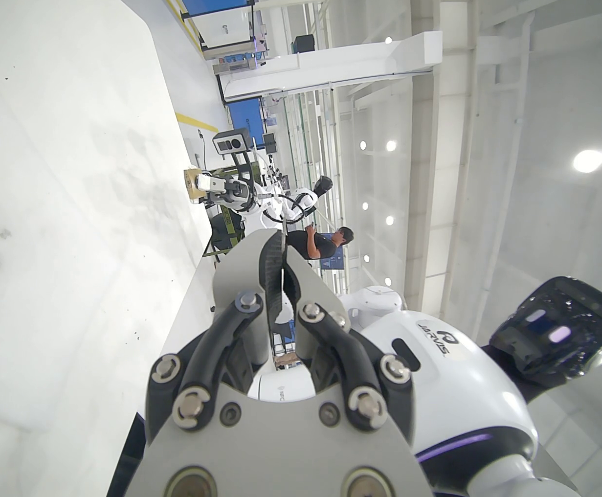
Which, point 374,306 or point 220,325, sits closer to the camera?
point 220,325

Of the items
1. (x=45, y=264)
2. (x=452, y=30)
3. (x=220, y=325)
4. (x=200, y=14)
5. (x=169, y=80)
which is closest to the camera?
(x=220, y=325)

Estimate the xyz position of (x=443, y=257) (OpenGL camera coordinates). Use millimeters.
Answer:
(2391, -144, -3995)

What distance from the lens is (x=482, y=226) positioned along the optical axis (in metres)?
3.181

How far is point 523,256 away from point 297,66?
13.326 ft

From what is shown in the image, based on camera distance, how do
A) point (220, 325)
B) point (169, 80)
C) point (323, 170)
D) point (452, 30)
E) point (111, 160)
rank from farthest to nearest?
point (323, 170) > point (452, 30) > point (169, 80) > point (111, 160) > point (220, 325)

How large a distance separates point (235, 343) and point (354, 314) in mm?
588

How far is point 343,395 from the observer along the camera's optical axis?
0.064m

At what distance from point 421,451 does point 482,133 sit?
145.01 inches

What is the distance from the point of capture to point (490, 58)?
251.2cm

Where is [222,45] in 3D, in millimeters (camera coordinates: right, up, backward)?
(-1513, 3955, -4309)

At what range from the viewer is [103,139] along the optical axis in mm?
315

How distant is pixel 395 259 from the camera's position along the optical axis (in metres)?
5.027

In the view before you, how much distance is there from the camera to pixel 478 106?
2.813 meters

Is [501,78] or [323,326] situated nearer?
[323,326]

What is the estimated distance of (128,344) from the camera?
11.59 inches

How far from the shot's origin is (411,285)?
4.809 meters

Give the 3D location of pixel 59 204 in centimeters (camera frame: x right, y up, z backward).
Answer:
(-25.9, 4.7, -22.4)

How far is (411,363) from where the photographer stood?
382 millimetres

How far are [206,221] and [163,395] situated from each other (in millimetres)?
746

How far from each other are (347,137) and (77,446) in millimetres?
6075

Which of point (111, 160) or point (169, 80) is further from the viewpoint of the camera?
point (169, 80)

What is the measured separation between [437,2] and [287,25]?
319.5 centimetres
